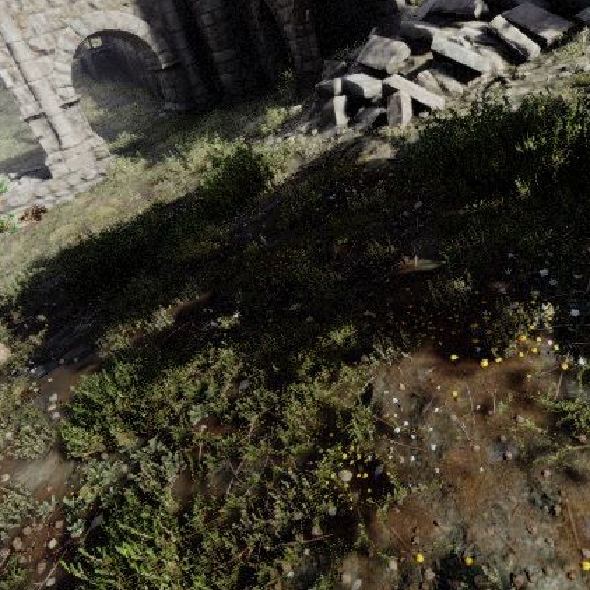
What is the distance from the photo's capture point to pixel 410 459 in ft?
10.1

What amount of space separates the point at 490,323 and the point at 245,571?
100 inches

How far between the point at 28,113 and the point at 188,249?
13094 mm

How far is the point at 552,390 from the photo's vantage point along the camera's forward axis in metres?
3.04

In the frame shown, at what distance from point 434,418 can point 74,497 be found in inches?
138

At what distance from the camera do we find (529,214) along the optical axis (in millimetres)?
4418

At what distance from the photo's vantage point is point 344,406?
3.58 m

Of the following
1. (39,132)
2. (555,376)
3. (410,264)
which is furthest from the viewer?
(39,132)

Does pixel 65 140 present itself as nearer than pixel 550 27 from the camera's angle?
No

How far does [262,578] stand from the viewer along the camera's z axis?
2.98 meters

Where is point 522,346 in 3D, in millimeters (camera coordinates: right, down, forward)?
(1648, 368, 3293)

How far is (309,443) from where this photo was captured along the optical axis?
3539 millimetres

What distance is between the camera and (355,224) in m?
5.78

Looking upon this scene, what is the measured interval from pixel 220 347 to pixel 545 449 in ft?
11.2

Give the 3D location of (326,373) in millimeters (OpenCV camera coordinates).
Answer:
(273, 691, 3963)

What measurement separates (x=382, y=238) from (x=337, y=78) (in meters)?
6.39

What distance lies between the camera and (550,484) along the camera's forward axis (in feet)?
8.69

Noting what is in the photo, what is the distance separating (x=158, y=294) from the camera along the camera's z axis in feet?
23.0

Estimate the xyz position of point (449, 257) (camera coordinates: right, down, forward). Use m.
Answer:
(1.54, -0.37, 4.49)

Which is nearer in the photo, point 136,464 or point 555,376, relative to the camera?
point 555,376

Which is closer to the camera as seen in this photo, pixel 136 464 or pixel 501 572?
pixel 501 572

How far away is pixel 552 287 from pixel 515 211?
1.31 metres

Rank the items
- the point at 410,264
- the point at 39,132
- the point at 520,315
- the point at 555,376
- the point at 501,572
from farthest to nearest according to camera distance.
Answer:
1. the point at 39,132
2. the point at 410,264
3. the point at 520,315
4. the point at 555,376
5. the point at 501,572
